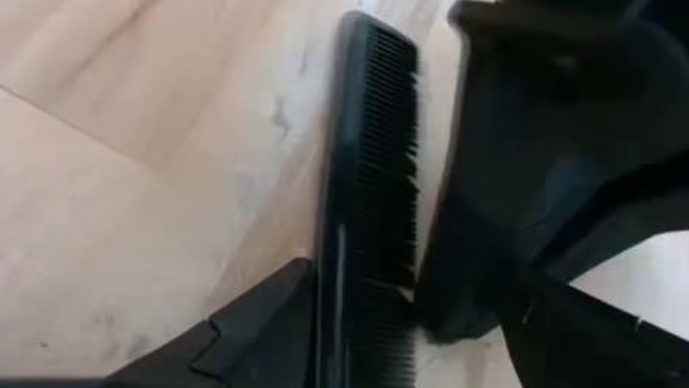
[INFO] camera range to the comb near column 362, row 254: 4.3 inches
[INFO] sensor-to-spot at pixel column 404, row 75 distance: 5.4 inches
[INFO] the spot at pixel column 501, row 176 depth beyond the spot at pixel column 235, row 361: 1.6 inches
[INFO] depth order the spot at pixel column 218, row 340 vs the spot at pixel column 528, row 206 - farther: the spot at pixel column 528, row 206
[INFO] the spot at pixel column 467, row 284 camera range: 4.2 inches
